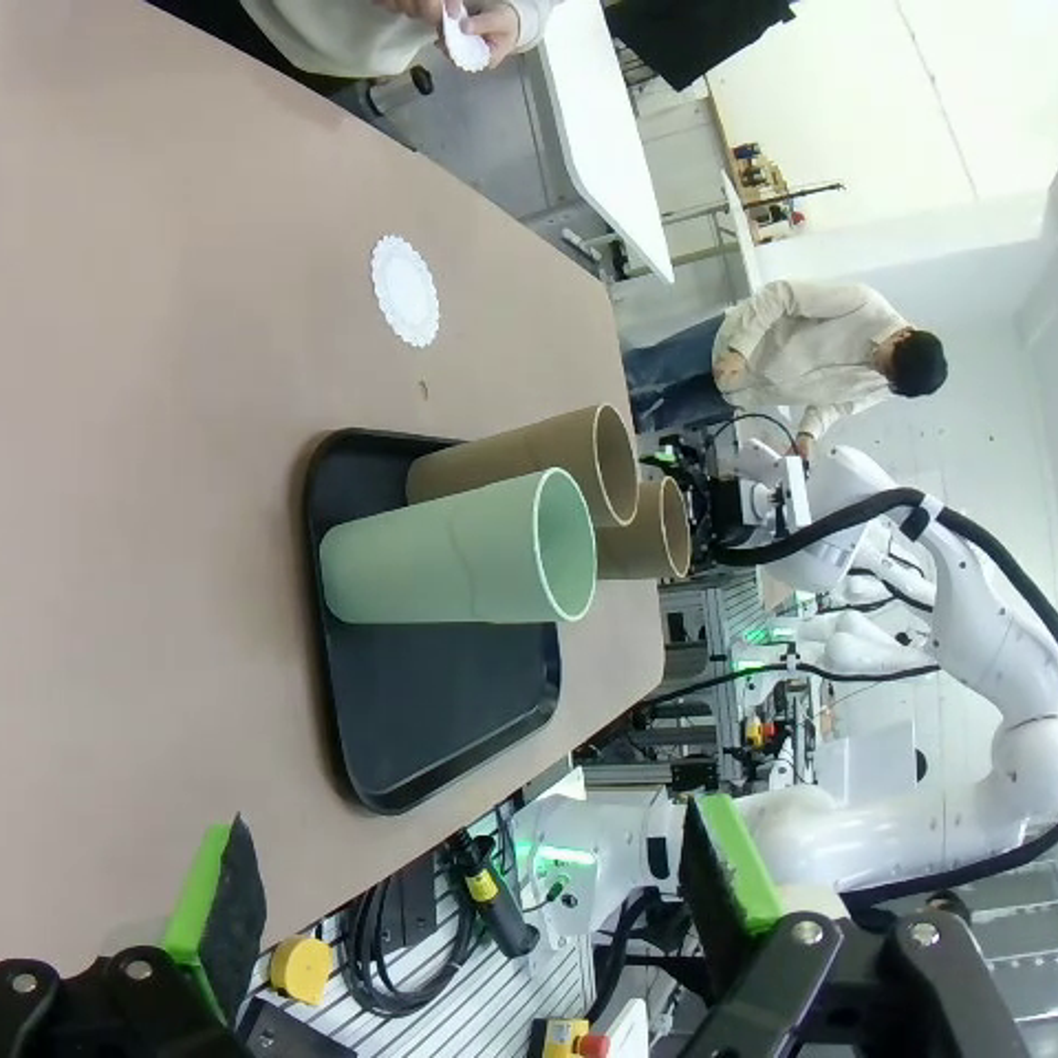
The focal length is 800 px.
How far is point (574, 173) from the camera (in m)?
1.17
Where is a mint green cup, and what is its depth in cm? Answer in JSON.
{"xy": [499, 552], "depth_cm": 42.0}
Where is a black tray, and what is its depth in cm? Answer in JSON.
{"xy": [430, 699], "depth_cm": 59.0}
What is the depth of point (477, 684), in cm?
65.3
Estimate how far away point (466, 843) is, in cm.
83.1
